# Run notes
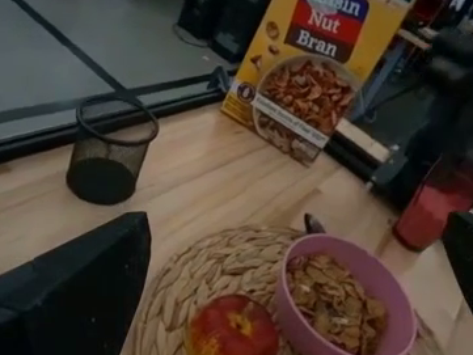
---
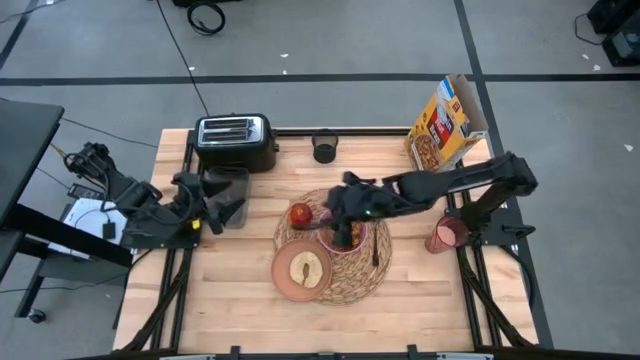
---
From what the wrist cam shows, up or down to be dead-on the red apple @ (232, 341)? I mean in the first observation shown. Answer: Down
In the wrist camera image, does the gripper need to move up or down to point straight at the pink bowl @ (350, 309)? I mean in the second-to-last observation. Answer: Down
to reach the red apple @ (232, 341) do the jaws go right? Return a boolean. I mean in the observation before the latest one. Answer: False
